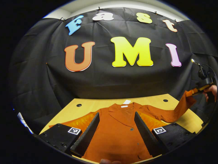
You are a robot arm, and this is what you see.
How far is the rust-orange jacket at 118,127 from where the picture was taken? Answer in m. 0.306
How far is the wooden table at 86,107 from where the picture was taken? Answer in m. 0.558
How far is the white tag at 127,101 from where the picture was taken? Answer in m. 0.593
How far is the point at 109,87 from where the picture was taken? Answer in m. 0.623
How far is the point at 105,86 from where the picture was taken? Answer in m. 0.623
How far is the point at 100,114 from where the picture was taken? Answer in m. 0.427
